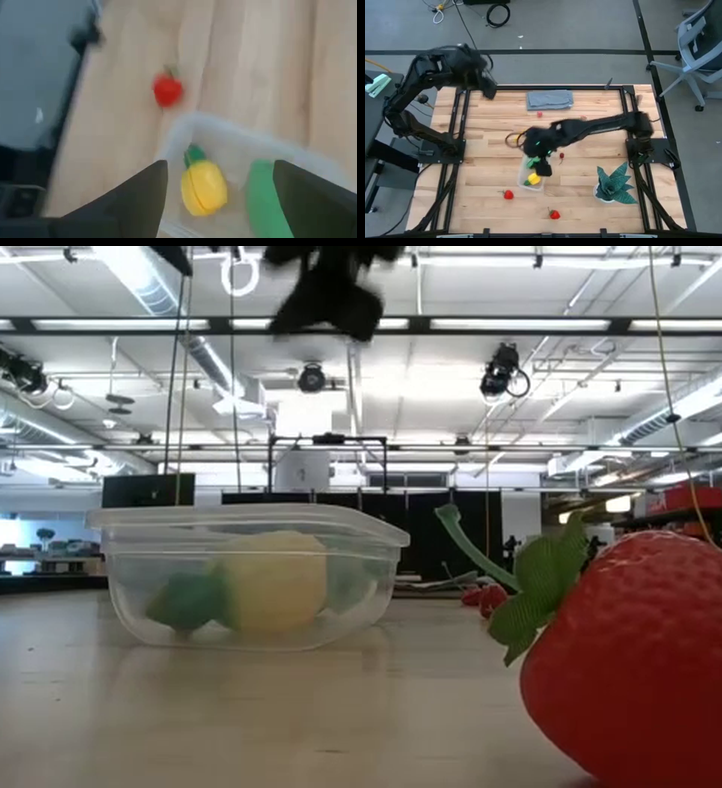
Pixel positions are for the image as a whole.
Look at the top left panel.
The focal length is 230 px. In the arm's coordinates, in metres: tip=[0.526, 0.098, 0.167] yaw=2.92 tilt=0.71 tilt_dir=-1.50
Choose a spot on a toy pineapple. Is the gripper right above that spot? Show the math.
Toy pineapple: at (203, 189)
Spot straight below the gripper: (246, 187)
Error right in the picture ≈ -0.040 m
Error up in the picture ≈ -0.005 m
Picture right, in the arm's axes = (cos(yaw), sin(yaw)) = (cos(2.92), sin(2.92)) = (-0.976, 0.220)
Picture up, in the arm's axes = (-sin(yaw), cos(yaw)) = (-0.220, -0.976)
Move = error right * picture right + error up * picture up = -0.040 * (-0.976, 0.220) + (-0.005) * (-0.220, -0.976) = (0.040, -0.004) m
Goal = tip + move = (0.526, 0.098) + (0.040, -0.004) = (0.566, 0.094) m
Length of the move = sqrt(0.040^2 + (-0.004)^2) = 0.040 m
Lined up (within 0.02 m)? 0.040 >= 0.02, so no
